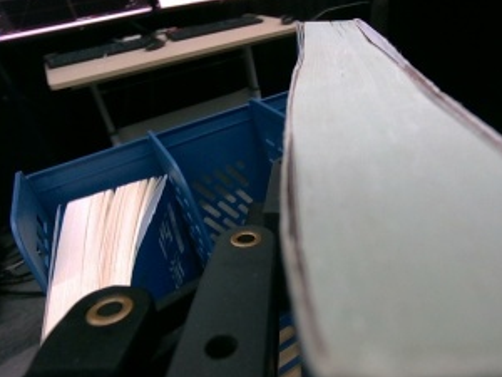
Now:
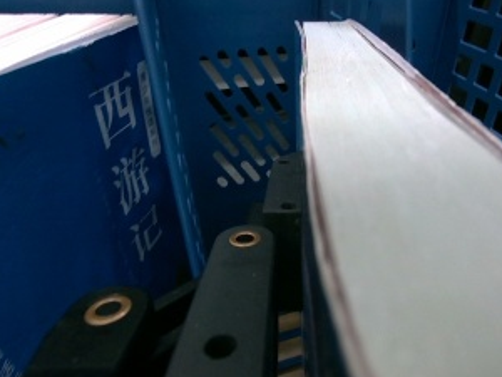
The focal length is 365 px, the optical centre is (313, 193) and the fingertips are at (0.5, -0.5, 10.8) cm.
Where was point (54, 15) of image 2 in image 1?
[110, 190]
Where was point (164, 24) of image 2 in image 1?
[178, 162]
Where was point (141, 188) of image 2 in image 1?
[181, 274]
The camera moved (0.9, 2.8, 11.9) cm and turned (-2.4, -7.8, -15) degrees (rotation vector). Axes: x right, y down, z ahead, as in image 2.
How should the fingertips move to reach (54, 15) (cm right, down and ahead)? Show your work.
In image 1: (110, 190)
Lens distortion: small
Corrected for the turn = (110, 190) rotated by (2.4, 7.8, 15) degrees = (179, 132)
Disparity in x = 179 - 54 = 125 px
Pixels from centre = 179 - 313 = -134 px
Depth = (focal length * move right - pixels from centre * move ahead) / disparity = (365 * 0.9 - (-134) * 11.9) / 125 = (328.5 - (-1594.6)) / 125 = 1923.1 / 125 = 15.4 cm
Right of the camera ≈ -11.1 cm
Down from the camera ≈ -7.6 cm
From the fingertips = (right, down, depth) - fingertips = (-11.1, -7.6, 15.4) - (0.5, -0.5, 10.8) = (-11.6, -7.1, 4.6) cm
Between the fingers? no
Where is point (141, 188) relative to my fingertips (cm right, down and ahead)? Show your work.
In image 1: (181, 274)
Lens distortion: small
Corrected for the turn = (181, 274) rotated by (2.4, 7.8, 15) degrees = (222, 226)
Disparity in x = 222 - 141 = 81 px
Pixels from centre = 222 - 313 = -91 px
Depth = (focal length * move right - pixels from centre * move ahead) / disparity = (365 * 0.9 - (-91) * 11.9) / 81 = (328.5 - (-1082.9)) / 81 = 1411.4 / 81 = 17.4 cm
Right of the camera = (x - centre x) * depth / focal length = (141 - 313) * 17.4 / 365 = -8.2 cm
Down from the camera = (y - centre y) * depth / focal length = (188 - 193) * 17.4 / 365 = -0.2 cm
From the fingertips = (right, down, depth) - fingertips = (-8.2, -0.2, 17.4) - (0.5, -0.5, 10.8) = (-8.7, 0.3, 6.6) cm
Between the fingers? no
